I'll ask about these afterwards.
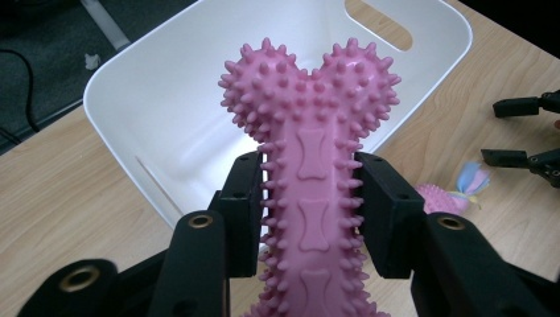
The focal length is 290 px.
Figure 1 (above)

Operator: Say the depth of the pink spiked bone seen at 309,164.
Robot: 76 mm
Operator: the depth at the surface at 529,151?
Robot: 333 mm
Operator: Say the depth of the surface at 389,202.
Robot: 71 mm
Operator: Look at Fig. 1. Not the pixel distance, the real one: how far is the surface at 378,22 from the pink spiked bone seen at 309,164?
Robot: 422 mm
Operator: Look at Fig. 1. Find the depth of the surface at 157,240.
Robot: 302 mm
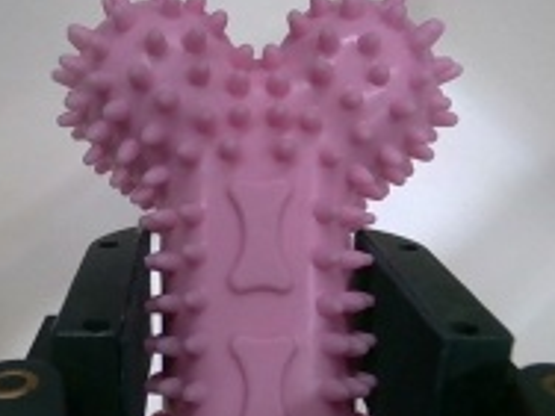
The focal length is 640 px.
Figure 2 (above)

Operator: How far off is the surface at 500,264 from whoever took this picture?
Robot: 259 mm
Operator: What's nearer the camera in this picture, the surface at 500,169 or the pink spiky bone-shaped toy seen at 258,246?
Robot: The pink spiky bone-shaped toy seen at 258,246
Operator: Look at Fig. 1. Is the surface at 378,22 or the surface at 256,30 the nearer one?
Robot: The surface at 256,30
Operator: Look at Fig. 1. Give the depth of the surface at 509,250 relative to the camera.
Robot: 291 mm
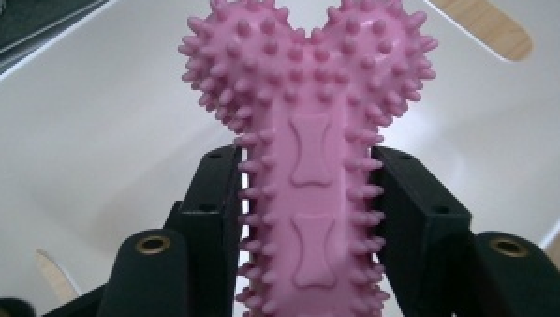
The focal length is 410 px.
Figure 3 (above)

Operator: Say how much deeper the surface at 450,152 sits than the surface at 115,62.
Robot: 103 mm
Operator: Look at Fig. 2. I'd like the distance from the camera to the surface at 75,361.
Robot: 70 mm
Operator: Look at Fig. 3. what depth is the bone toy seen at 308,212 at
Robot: 76 mm
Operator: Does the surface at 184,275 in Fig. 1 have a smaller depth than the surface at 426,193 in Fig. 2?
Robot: Yes
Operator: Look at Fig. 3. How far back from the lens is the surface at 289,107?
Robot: 79 mm
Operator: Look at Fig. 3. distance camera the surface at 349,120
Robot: 80 mm
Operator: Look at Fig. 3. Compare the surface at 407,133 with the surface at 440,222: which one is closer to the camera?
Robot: The surface at 440,222
